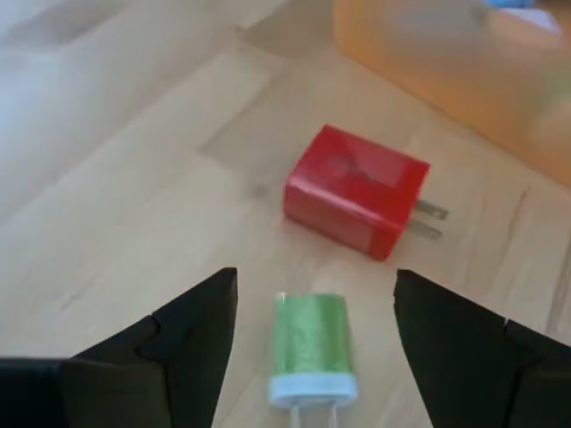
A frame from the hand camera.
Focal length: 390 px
How far away does the orange sheet at (513, 82) sit from the point where this was shot?
around 19.9 cm
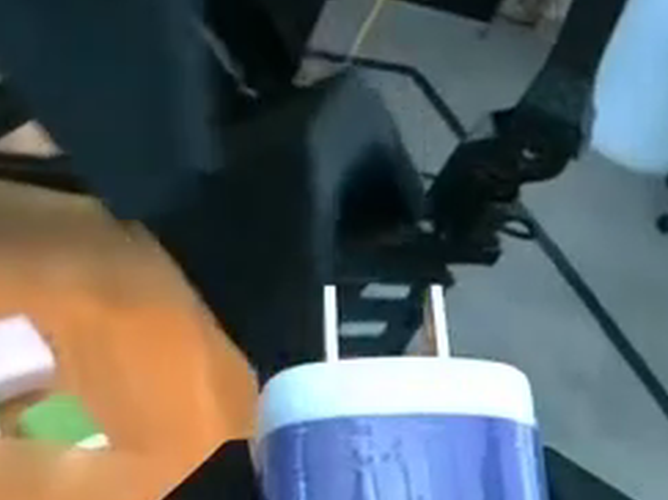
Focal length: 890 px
How far away does pixel (171, 100) sit from the point where this was shot?
around 12.2 cm
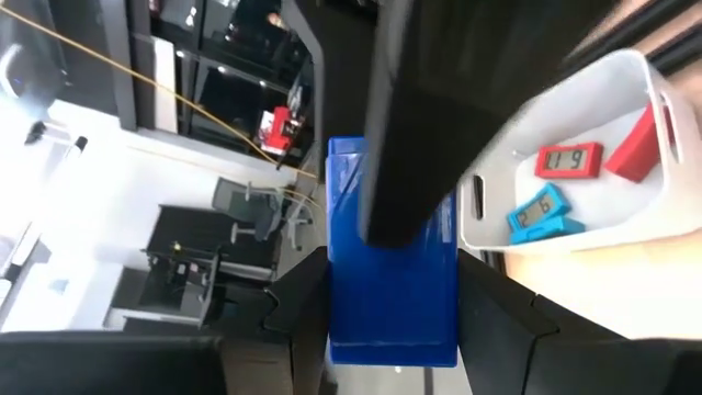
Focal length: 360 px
How far away does the red clock at (569, 160) sit from the point where this was shot?
around 36.4 cm
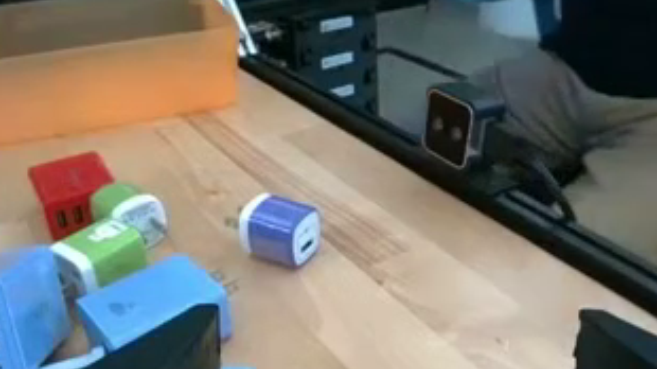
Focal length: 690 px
How far away does pixel (543, 217) sit from the point where this was shot?
around 39.6 cm
